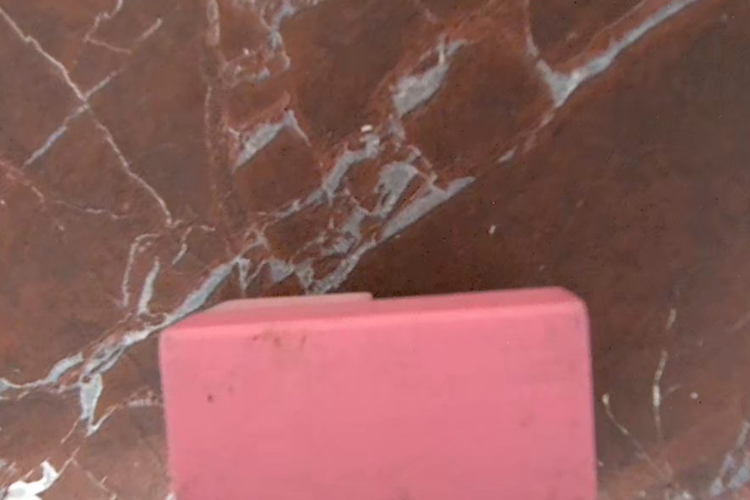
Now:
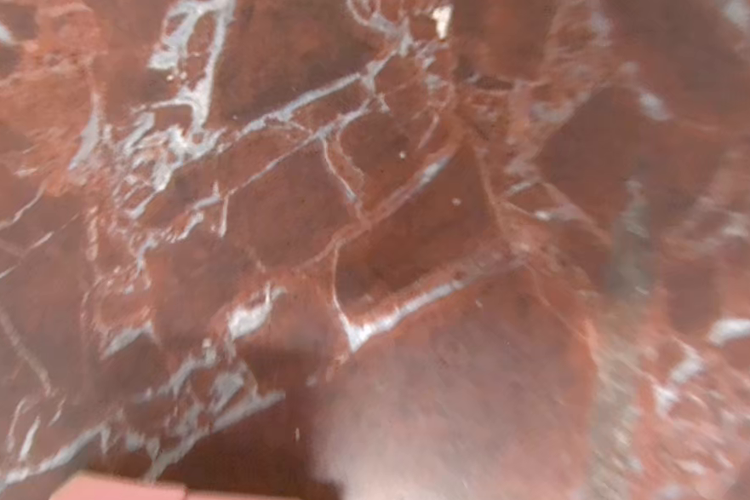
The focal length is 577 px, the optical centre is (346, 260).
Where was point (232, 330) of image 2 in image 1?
[399, 104]
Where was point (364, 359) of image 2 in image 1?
[575, 117]
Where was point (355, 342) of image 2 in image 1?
[561, 96]
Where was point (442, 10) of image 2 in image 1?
out of view
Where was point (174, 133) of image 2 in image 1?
out of view
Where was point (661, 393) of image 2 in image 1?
out of view
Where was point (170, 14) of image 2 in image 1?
out of view
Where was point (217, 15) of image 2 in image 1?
out of view
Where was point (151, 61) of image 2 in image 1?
out of view
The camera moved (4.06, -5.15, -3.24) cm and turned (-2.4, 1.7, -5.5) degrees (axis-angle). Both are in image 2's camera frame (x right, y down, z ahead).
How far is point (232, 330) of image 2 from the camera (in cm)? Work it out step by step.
Same point in image 1: (399, 104)
Lens distortion: small, but non-square pixels can throw off triangulation
Depth by eye ≈ 15.2 cm
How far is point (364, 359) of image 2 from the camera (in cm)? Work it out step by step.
Same point in image 1: (575, 117)
Lens distortion: small, but non-square pixels can throw off triangulation
Depth by eye ≈ 14.9 cm
